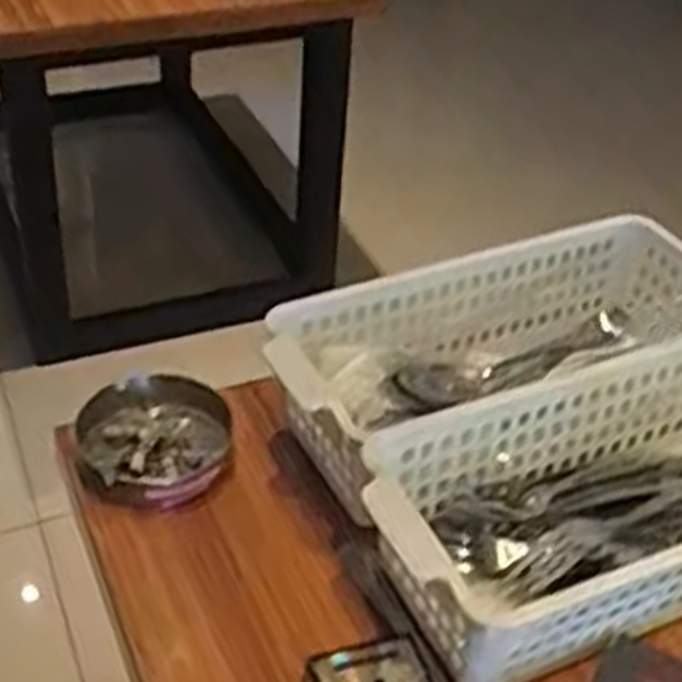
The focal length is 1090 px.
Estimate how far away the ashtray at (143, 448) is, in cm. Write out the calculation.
Edges: (74, 439), (232, 439)
True span ≈ 9.6 cm
Span in the image = 232 − 74 = 158 px
Depth = focal length × true span / span in the image = 1090 × 9.6 / 158 = 66.2 cm
